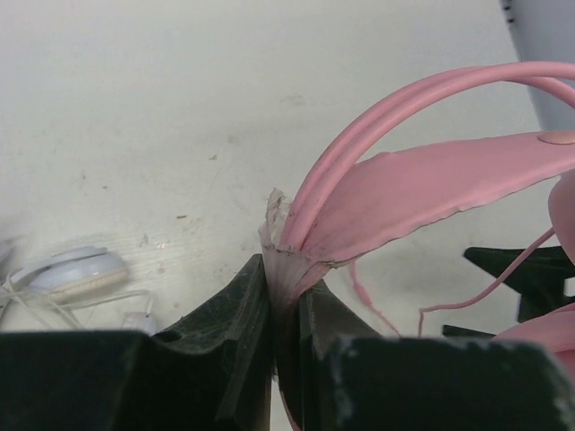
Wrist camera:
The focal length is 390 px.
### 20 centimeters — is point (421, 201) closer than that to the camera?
Yep.

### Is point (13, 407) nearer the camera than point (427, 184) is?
Yep.

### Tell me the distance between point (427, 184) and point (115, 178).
About 45.3 centimeters.

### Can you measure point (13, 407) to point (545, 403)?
About 4.3 centimeters.

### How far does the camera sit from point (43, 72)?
About 48.6 centimeters.

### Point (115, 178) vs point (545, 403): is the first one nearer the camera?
Nope.

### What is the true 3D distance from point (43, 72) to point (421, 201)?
About 53.5 centimeters.

